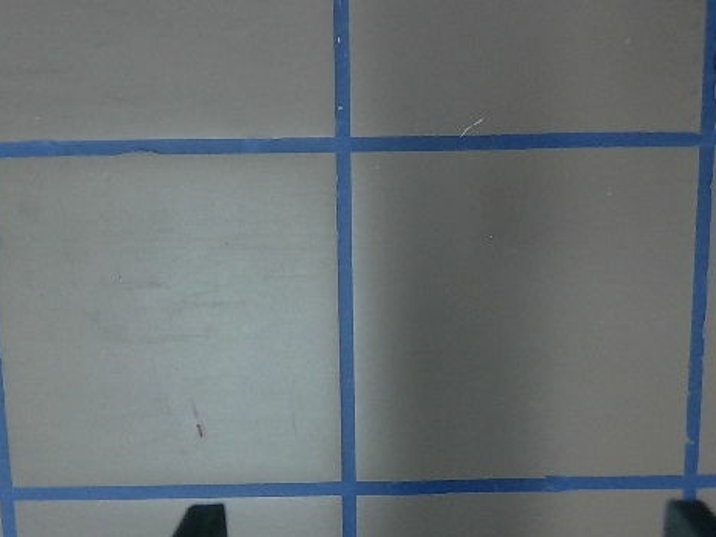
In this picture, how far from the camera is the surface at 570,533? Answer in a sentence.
The z-distance from the camera to the surface at 570,533 is 0.502 m.
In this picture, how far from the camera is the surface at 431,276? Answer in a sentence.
The z-distance from the camera to the surface at 431,276 is 0.479 m.
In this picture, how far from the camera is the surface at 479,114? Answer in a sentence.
The z-distance from the camera to the surface at 479,114 is 0.463 m.
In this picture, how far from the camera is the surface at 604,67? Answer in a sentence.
The z-distance from the camera to the surface at 604,67 is 0.456 m.
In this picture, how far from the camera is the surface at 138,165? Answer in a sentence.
The z-distance from the camera to the surface at 138,165 is 0.475 m.
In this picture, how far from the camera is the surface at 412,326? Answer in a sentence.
The z-distance from the camera to the surface at 412,326 is 0.484 m.
